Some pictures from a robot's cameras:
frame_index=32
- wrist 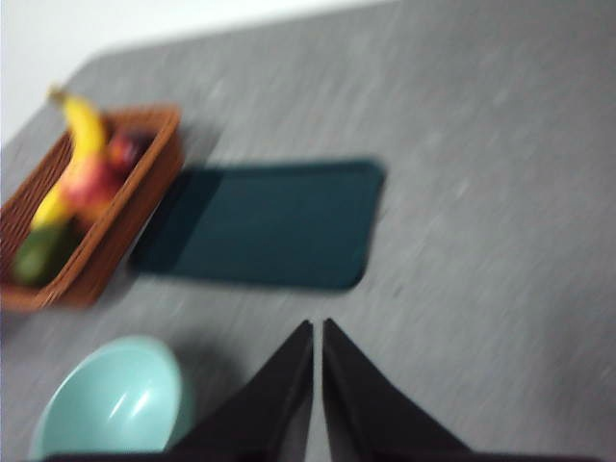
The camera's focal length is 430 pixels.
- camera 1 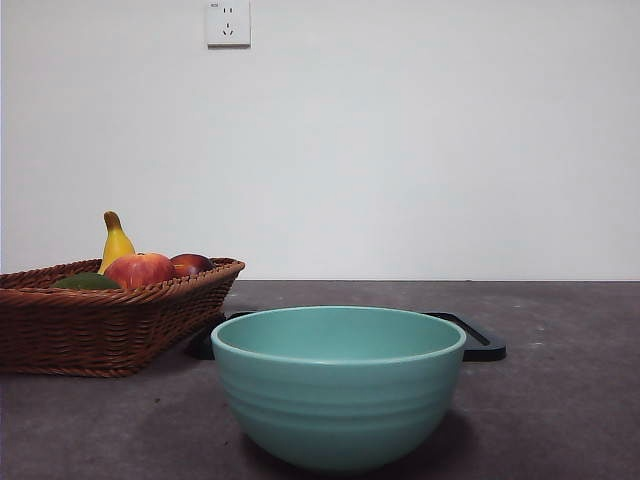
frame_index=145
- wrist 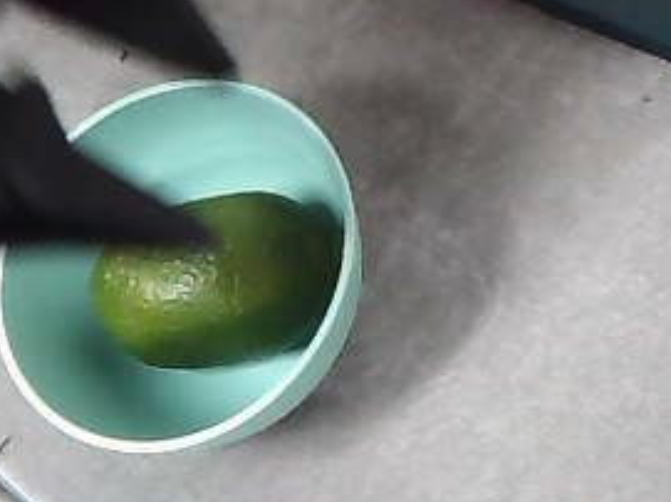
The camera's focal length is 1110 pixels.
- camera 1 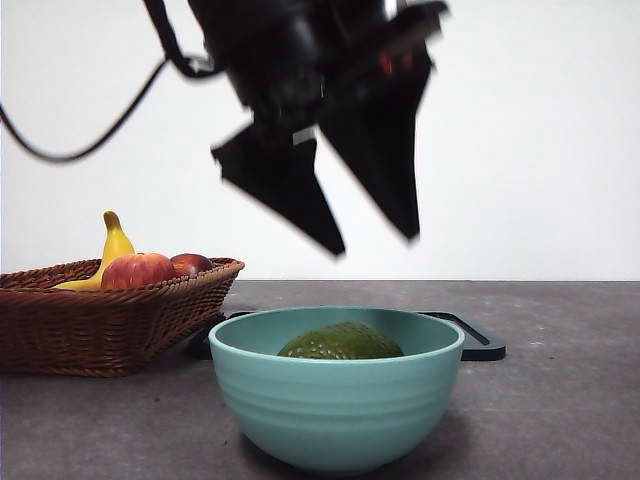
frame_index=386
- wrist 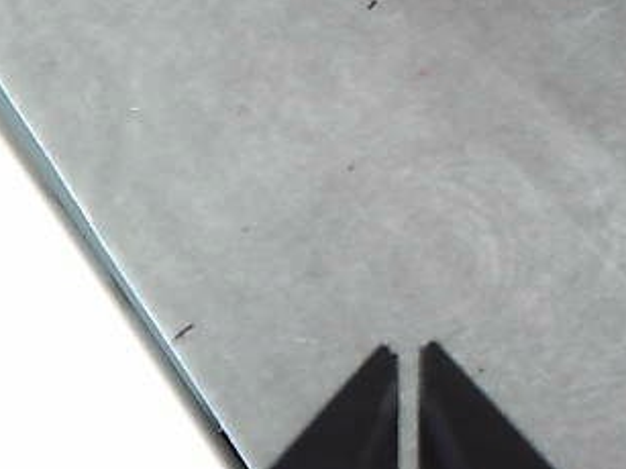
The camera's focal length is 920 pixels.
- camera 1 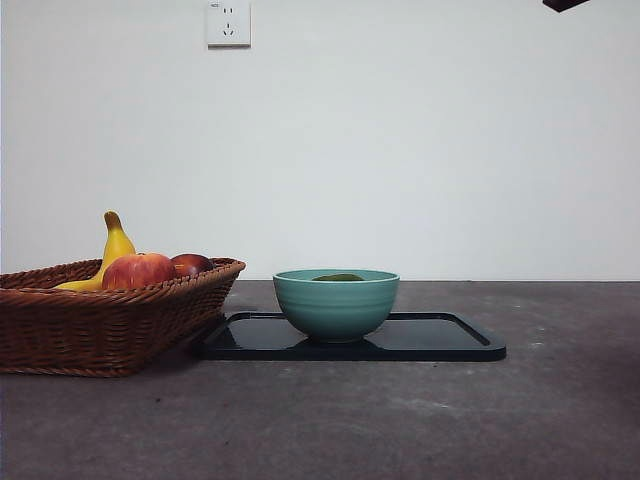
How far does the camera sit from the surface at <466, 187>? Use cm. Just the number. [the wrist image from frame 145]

37.3

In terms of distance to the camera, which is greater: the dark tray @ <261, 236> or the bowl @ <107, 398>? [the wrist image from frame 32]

dark tray

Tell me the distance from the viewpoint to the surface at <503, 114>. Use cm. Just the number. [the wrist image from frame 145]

37.8

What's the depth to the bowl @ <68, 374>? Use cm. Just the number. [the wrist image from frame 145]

34.8

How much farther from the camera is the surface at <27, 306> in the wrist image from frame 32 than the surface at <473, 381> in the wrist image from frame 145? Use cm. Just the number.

6.2

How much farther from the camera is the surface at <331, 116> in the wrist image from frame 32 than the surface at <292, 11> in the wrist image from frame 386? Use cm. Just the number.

11.6

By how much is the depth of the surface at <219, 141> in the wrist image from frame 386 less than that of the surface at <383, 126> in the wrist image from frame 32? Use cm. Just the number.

8.6

